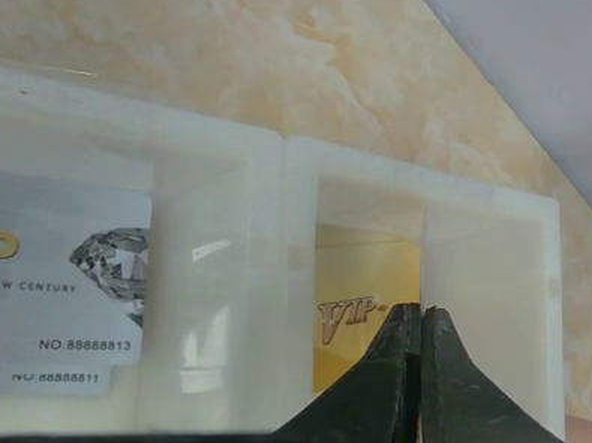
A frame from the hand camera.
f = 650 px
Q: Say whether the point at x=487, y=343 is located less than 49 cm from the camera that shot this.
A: yes
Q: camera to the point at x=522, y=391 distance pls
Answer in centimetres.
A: 23.1 cm, roughly.
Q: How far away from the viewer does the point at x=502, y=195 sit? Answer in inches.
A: It's about 8.9 in away.
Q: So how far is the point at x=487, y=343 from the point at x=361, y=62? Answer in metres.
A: Straight line: 0.142 m.
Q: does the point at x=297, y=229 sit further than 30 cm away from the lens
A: no
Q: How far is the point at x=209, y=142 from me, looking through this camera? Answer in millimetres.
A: It's roughly 174 mm from the lens.
